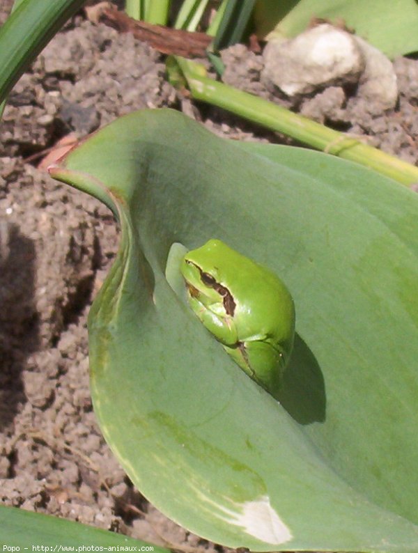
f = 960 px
> I'm about to grab the green tree frog. How wide is it?
roughly 0.022 meters
> Depth reading at the white rock @ (312, 60)?
That's 0.338 meters.
> What's the physical length of the green tree frog?
0.038 meters or so.
